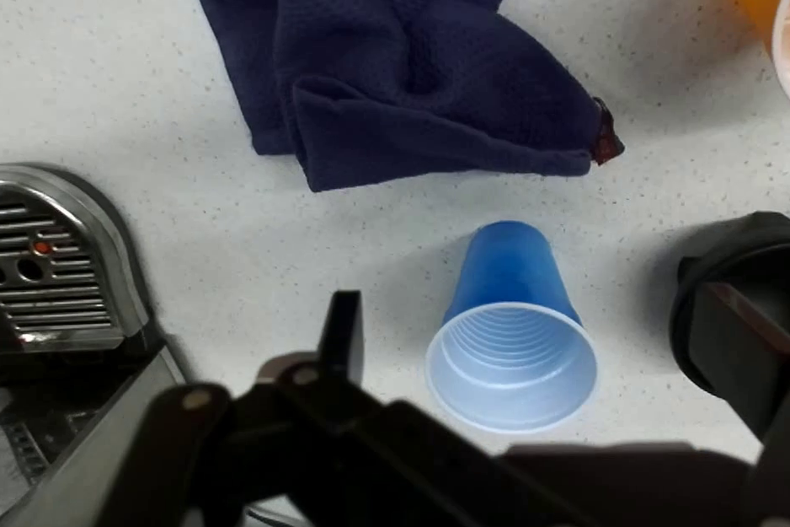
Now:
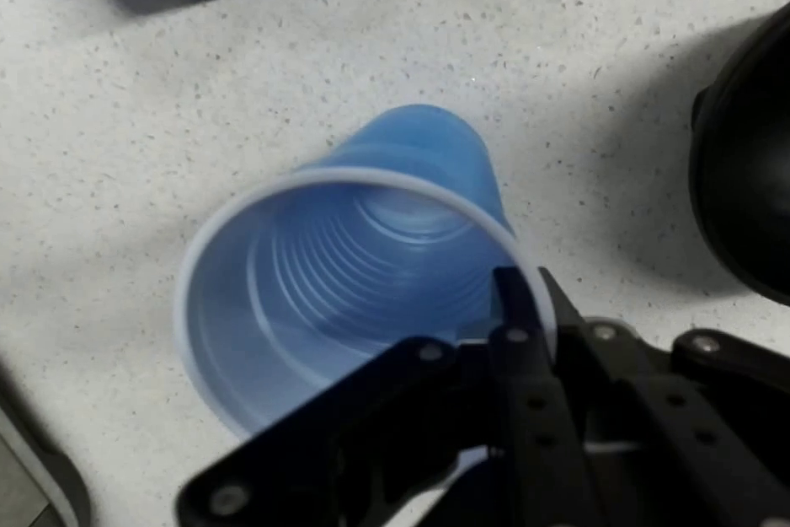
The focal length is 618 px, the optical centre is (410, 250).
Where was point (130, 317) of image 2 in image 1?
[291, 349]
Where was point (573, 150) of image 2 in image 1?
[602, 280]
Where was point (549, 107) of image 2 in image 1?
[589, 255]
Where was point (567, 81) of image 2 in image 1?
[602, 243]
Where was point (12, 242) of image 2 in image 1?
[220, 299]
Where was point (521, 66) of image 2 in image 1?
[574, 232]
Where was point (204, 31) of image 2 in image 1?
[375, 194]
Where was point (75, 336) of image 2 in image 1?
[251, 359]
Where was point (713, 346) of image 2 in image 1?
on the gripper
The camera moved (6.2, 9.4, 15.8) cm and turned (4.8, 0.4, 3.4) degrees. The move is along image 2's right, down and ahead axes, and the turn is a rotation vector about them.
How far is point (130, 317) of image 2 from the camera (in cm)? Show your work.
Same point in image 1: (291, 349)
Lens distortion: small
Without the rotation = (291, 349) rotated by (-4.8, -0.4, -3.4) degrees = (292, 410)
Shift in x = 292 - 130 = 162 px
Pixels from centre = 292 - 410 = -118 px
Depth = (focal length · move right - pixels from centre · move ahead) / shift = (618 · 6.2 - (-118) · 15.8) / 162 = (3831.6 - (-1864.4)) / 162 = 5696 / 162 = 35.2 cm
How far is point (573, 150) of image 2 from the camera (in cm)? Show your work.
Same point in image 1: (602, 280)
Lens distortion: small
Without the rotation = (602, 280) rotated by (-4.8, -0.4, -3.4) degrees = (602, 321)
Shift in y = 321 - 150 = 171 px
Pixels from centre = 321 - 250 = 71 px
Depth = (focal length · move down - pixels from centre · move ahead) / shift = (618 · 9.4 - 71 · 15.8) / 171 = (5809.2 - 1121.8) / 171 = 4687.4 / 171 = 27.4 cm
